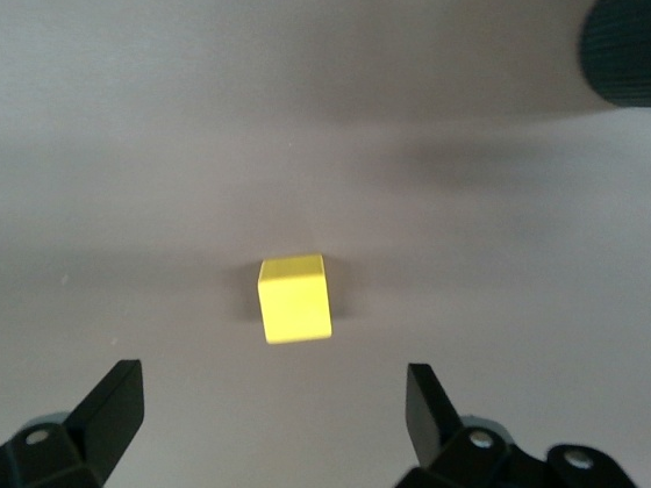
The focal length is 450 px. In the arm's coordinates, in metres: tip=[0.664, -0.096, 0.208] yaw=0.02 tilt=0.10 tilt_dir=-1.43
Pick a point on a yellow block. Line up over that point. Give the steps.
Yellow block: pixel (294, 296)
Going straight down, the gripper lands at: (289, 229)
Error right in the picture ~ 0.004 m
Error up in the picture ~ -0.038 m
Picture right, in the arm's axes = (cos(yaw), sin(yaw)) = (cos(0.02), sin(0.02)) = (1.000, 0.020)
Picture up, in the arm's axes = (-sin(yaw), cos(yaw)) = (-0.020, 1.000)
Move = error right * picture right + error up * picture up = 0.004 * (1.000, 0.020) + (-0.038) * (-0.020, 1.000) = (0.005, -0.038) m
Target = tip + move = (0.664, -0.096) + (0.005, -0.038) = (0.669, -0.134) m
Distance to move = sqrt(0.005**2 + (-0.038)**2) = 0.038 m
Lined up already (within 0.02 m)? 0.038 >= 0.02, so no
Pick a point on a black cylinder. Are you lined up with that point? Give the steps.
Black cylinder: pixel (629, 34)
Going straight down, the gripper lands at: (289, 229)
Error right in the picture ~ 0.221 m
Error up in the picture ~ 0.143 m
Picture right, in the arm's axes = (cos(yaw), sin(yaw)) = (cos(0.02), sin(0.02)) = (1.000, 0.020)
Picture up, in the arm's axes = (-sin(yaw), cos(yaw)) = (-0.020, 1.000)
Move = error right * picture right + error up * picture up = 0.221 * (1.000, 0.020) + 0.143 * (-0.020, 1.000) = (0.218, 0.147) m
Target = tip + move = (0.664, -0.096) + (0.218, 0.147) = (0.882, 0.051) m
Distance to move = sqrt(0.218**2 + 0.147**2) = 0.263 m
Lined up (within 0.02 m)? 0.263 >= 0.02, so no
